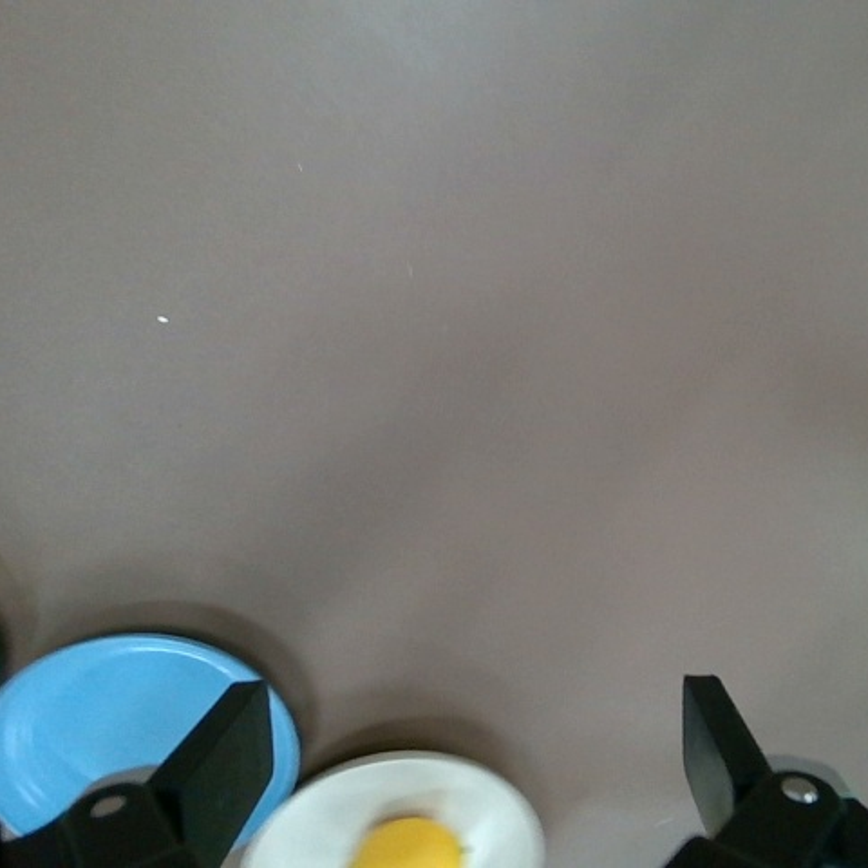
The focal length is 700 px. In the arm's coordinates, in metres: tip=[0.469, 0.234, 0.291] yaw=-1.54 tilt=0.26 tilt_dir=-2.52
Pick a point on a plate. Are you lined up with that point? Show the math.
Plate: at (320, 827)
Going straight down, the gripper lands at: (430, 381)
Gap right in the image ≈ -0.097 m
Gap up in the image ≈ -0.323 m
Image right, in the arm's axes = (cos(yaw), sin(yaw)) = (cos(-1.54), sin(-1.54)) = (0.031, -1.000)
Image up, in the arm's axes = (-sin(yaw), cos(yaw)) = (1.000, 0.031)
Move = gap right * image right + gap up * image up = -0.097 * (0.031, -1.000) + (-0.323) * (1.000, 0.031) = (-0.326, 0.087) m
Goal = tip + move = (0.469, 0.234) + (-0.326, 0.087) = (0.143, 0.321) m
Length of the move = sqrt((-0.326)^2 + 0.087^2) = 0.337 m
Lined up (within 0.02 m)? 0.337 >= 0.02, so no
